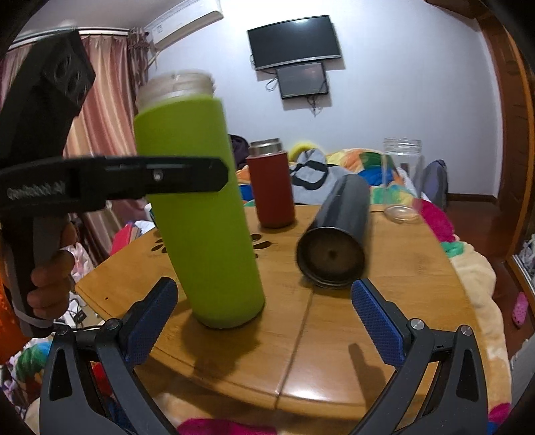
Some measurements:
If the photo were rotated 180 degrees, would the red flask be to the left or right of the green bottle at (181, 118)? Answer: left
A robot ignoring depth compares the image sizes of the red flask and the green bottle at (181, 118). Would it underestimate or overestimate the true size of the green bottle at (181, 118) relative to the red flask? Answer: overestimate
From the camera's viewpoint, should the green bottle at (181, 118) be moved right or left to close the sideways gap to the red flask? Answer: right
